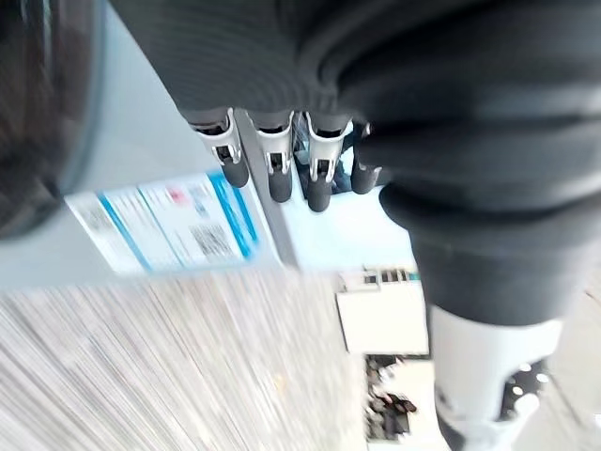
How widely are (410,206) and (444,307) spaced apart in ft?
0.09

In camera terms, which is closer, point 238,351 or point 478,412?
point 478,412

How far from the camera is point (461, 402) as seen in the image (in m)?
0.09

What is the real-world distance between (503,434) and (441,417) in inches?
0.70

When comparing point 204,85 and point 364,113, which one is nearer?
point 364,113

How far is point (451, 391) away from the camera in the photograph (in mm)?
87

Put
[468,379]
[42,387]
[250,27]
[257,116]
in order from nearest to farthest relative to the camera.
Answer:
[250,27] → [468,379] → [257,116] → [42,387]

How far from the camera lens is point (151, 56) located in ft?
0.24

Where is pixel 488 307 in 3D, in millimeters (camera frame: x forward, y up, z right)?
(64, -14, 39)

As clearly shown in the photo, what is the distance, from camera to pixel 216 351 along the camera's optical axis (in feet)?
3.53

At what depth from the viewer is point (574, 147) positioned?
45mm

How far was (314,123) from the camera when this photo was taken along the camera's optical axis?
123mm

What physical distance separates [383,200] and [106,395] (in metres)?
0.86

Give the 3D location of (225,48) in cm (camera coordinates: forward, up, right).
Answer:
(6.8, 4.4, -1.9)

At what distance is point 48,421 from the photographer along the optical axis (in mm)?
558

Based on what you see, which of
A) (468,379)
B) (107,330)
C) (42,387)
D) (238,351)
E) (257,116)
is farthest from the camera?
(238,351)

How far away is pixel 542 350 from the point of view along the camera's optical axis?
67 mm

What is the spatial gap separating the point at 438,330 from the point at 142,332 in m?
0.89

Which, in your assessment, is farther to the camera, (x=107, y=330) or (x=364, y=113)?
(x=107, y=330)

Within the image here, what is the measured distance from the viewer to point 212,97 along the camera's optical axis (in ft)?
0.28

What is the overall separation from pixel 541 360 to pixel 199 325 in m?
1.06

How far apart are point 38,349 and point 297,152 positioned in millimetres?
691

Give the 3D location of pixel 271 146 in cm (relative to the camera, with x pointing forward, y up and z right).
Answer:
(14.4, 4.7, -1.8)
